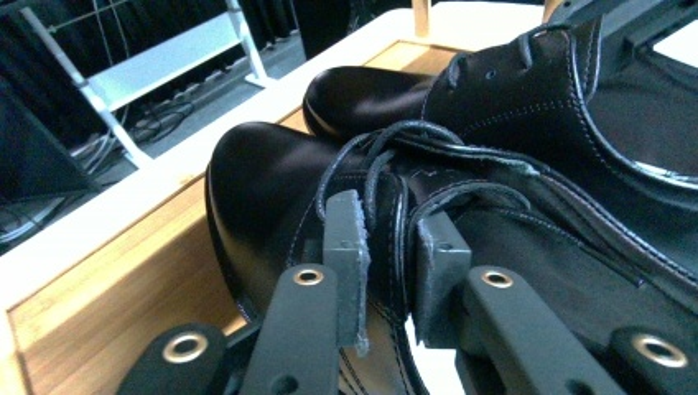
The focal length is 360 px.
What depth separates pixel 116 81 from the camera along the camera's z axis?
1.709 metres

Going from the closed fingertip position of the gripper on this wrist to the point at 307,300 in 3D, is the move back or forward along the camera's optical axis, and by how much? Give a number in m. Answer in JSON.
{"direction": "back", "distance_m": 0.050}

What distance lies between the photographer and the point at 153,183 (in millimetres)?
314

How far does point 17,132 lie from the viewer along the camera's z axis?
131.7 centimetres

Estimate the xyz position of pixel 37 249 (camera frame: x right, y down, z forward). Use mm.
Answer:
(-251, 41, 285)

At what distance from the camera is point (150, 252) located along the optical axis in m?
0.255

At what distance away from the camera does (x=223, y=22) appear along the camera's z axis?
6.291 feet

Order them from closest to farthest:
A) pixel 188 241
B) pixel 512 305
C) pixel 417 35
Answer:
1. pixel 512 305
2. pixel 188 241
3. pixel 417 35

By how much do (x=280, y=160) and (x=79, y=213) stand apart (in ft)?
0.755

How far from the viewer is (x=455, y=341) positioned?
78 mm

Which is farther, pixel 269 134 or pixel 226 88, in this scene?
pixel 226 88

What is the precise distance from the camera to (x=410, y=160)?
142 mm

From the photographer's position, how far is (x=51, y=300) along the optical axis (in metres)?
0.243

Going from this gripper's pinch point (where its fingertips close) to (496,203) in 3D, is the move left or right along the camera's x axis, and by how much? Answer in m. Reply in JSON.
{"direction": "right", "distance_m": 0.039}

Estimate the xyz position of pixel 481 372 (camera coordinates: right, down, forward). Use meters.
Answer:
(0.025, 0.033, 0.066)

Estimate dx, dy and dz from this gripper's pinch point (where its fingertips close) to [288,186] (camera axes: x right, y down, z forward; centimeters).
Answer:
(-3.9, -1.3, 6.3)

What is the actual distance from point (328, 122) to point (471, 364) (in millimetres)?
197

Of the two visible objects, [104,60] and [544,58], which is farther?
[104,60]

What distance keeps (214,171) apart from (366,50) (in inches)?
10.80

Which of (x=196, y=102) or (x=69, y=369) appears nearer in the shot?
(x=69, y=369)

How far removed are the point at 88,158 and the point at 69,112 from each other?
0.271m

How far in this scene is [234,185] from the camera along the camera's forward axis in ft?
0.643

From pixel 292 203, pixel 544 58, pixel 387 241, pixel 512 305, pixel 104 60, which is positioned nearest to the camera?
pixel 512 305

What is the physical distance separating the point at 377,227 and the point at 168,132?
2.213 metres

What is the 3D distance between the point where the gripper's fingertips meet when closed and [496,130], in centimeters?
6.4

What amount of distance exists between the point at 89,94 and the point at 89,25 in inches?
16.10

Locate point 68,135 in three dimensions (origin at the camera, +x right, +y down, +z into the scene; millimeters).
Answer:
(-1591, -352, 2006)
